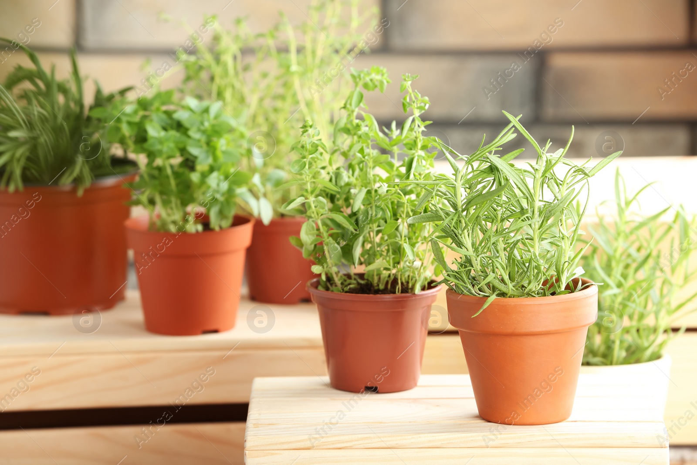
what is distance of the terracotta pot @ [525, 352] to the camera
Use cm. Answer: Its depth is about 66.4cm.
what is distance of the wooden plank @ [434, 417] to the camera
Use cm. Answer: Its depth is about 70.6cm.
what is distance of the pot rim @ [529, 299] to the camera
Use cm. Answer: Its depth is about 65.3cm.
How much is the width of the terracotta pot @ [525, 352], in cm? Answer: I'd say 10.7cm.
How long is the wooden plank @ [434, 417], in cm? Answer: It comes to about 30.9cm.
